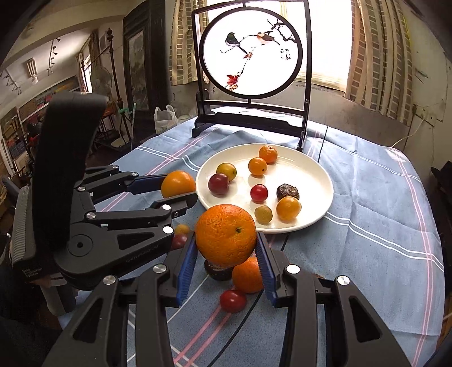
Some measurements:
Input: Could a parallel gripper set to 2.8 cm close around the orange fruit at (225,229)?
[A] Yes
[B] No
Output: B
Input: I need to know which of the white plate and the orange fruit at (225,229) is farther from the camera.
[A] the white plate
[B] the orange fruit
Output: A
